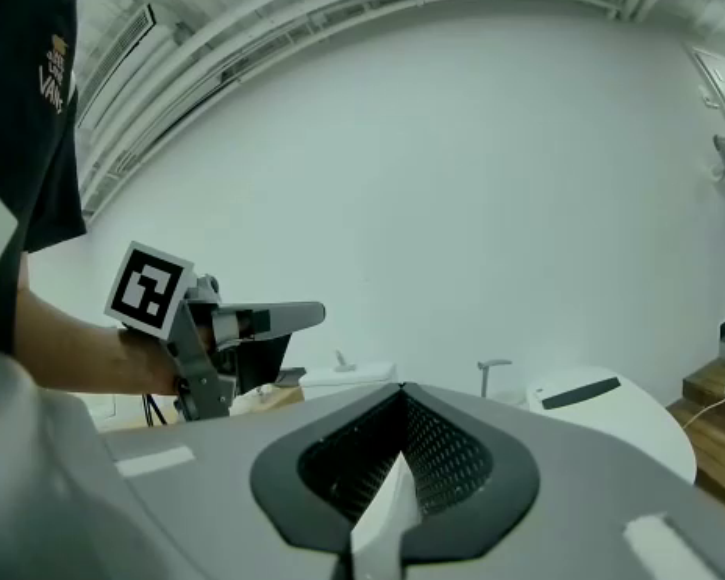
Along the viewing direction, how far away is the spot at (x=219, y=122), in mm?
1287
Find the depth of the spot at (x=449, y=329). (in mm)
875
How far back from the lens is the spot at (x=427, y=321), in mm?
902
